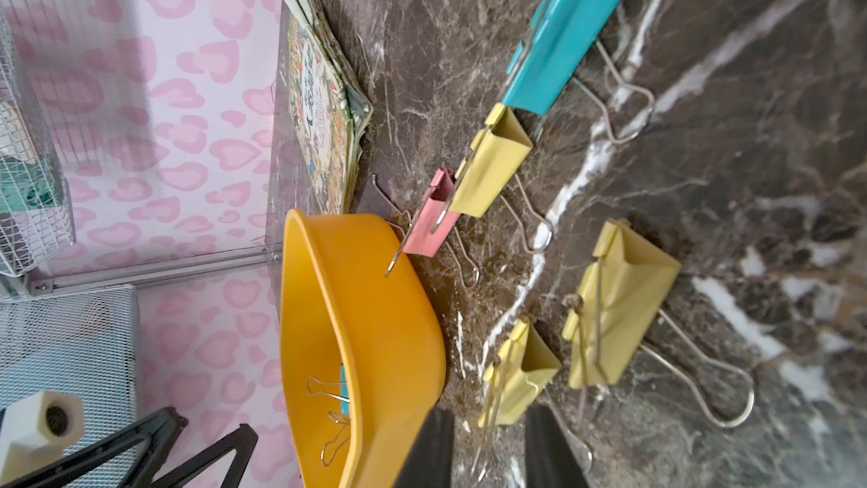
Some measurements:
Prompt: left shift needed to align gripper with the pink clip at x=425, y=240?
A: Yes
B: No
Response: A: Yes

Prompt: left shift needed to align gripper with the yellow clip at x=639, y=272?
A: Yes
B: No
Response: B: No

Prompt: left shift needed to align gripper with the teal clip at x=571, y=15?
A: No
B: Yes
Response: A: No

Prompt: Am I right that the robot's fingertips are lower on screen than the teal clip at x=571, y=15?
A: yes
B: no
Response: A: yes

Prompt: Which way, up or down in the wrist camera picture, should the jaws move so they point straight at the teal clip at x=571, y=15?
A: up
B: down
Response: A: up

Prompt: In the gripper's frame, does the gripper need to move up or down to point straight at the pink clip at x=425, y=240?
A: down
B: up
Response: A: down

